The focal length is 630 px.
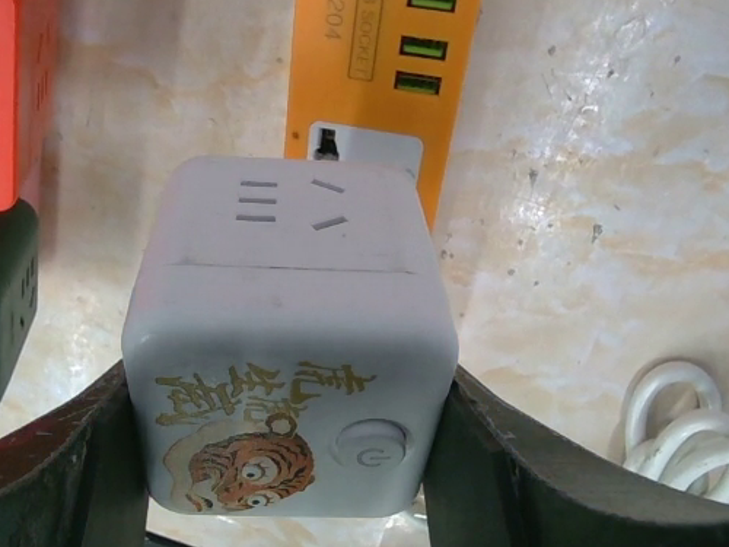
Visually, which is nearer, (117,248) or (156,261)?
(156,261)

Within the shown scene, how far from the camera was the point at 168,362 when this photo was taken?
0.099 m

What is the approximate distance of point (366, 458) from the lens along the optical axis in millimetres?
115

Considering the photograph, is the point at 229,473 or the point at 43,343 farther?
the point at 43,343

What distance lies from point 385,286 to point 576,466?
0.133 feet

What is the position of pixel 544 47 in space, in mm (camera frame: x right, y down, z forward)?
(54, -69, 196)

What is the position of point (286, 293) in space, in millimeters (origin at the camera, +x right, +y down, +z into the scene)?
(-13, 3, 103)

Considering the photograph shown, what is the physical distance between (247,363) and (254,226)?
28mm

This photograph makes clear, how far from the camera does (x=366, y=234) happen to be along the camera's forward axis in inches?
4.62

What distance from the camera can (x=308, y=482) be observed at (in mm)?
118

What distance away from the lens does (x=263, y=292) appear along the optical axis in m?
0.103

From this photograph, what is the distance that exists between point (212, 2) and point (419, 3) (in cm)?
7.5

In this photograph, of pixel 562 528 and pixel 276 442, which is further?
pixel 276 442

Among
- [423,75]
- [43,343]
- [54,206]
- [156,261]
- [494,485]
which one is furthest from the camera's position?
[43,343]

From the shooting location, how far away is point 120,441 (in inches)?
3.89

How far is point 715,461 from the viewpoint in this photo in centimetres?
21.8

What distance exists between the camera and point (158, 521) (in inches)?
13.42

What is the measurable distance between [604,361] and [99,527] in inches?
8.16

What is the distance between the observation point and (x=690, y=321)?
0.236 meters

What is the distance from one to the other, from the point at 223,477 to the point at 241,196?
54 millimetres

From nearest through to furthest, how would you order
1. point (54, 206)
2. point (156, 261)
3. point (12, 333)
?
point (156, 261)
point (12, 333)
point (54, 206)

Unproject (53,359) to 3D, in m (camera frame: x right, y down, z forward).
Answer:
(-0.150, 0.041, 0.292)

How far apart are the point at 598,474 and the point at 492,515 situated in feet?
0.048
